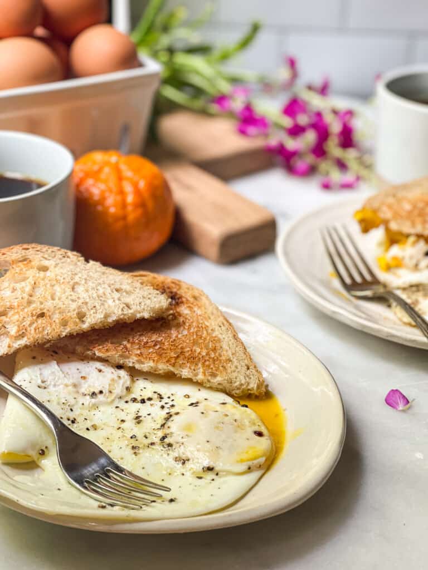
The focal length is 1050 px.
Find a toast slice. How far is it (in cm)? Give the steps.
Location: (176, 342)
Edges: (62, 338), (251, 357)
Apparent size = sqrt((251 - 62)^2 + (357 - 338)^2) = 190 px
Physical size ≈ 10.0 cm
Distance from the camera = focal length * physical size / apparent size = 1050 * 10.0 / 190 = 55.3 cm
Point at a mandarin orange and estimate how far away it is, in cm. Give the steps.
Location: (121, 207)
Edges: (110, 150), (131, 262)
Apparent size = sqrt((131 - 110)^2 + (262 - 150)^2) = 114 px
Physical size ≈ 7.4 cm
Distance from the camera = focal length * physical size / apparent size = 1050 * 7.4 / 114 = 68.2 cm
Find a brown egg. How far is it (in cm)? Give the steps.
Location: (101, 52)
Edges: (69, 55), (135, 48)
Apparent size = sqrt((135 - 69)^2 + (55 - 48)^2) = 66 px
Physical size ≈ 4.6 cm
Distance from the camera = focal length * physical size / apparent size = 1050 * 4.6 / 66 = 73.2 cm
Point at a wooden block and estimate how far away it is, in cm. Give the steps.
Location: (212, 143)
Edges: (156, 124), (271, 165)
Apparent size = sqrt((271 - 156)^2 + (165 - 124)^2) = 122 px
Physical size ≈ 10.0 cm
Distance from the camera = focal length * physical size / apparent size = 1050 * 10.0 / 122 = 86.1 cm
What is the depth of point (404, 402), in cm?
57.2
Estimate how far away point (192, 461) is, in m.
0.499
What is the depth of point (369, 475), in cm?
53.2
